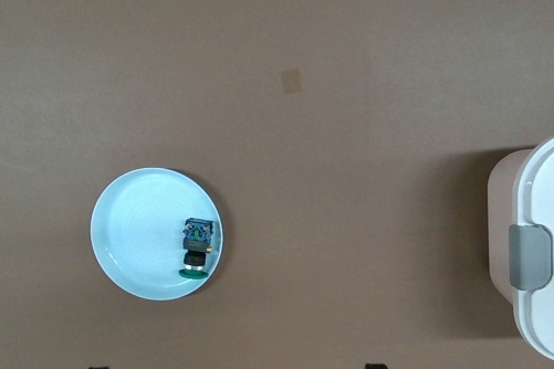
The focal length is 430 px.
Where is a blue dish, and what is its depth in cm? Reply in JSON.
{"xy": [137, 246], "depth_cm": 60.0}
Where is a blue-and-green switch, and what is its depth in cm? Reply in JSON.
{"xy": [197, 246], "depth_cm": 56.8}
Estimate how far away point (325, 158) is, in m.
0.564
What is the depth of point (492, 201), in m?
0.523
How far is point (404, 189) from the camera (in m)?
0.562
